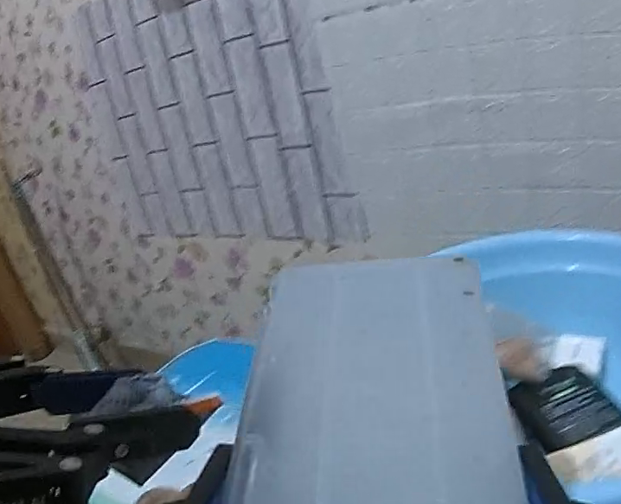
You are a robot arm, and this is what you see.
camera-to-frosted plastic box at x=375, y=475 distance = 0.100 metres
distance between the surface at x=418, y=162 and the surface at x=167, y=168 = 0.587 metres
measured distance the surface at x=291, y=433 to the surface at x=303, y=416 = 0.005 metres
